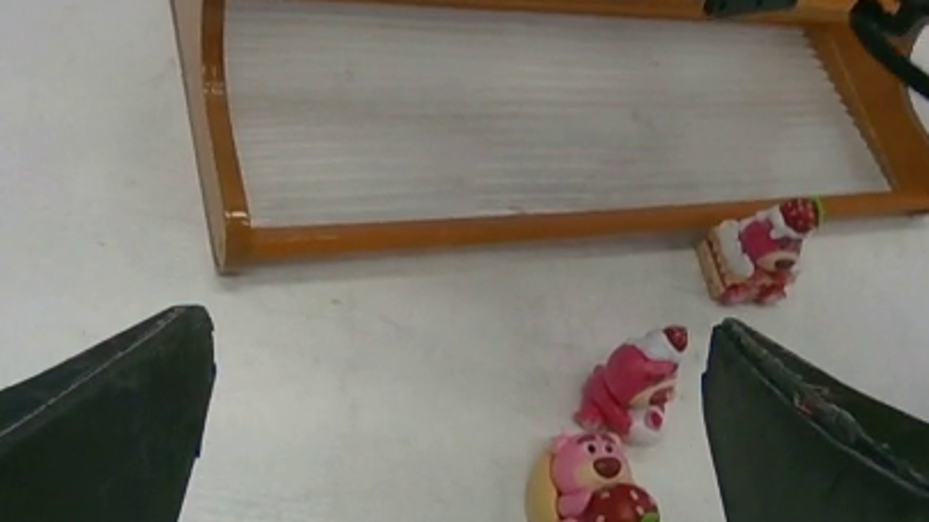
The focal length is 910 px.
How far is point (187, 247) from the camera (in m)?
0.424
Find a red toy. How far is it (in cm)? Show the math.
Position in the image: (631, 392)
Endpoints: (599, 367), (673, 390)
Apparent size = √((673 - 599)² + (390 - 367)²) = 77 px
Physical size ≈ 3.7 cm
Depth = focal length · physical size / apparent size = 910 · 3.7 / 77 = 43.7 cm
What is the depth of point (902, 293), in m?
0.590
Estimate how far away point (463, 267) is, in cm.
47.4
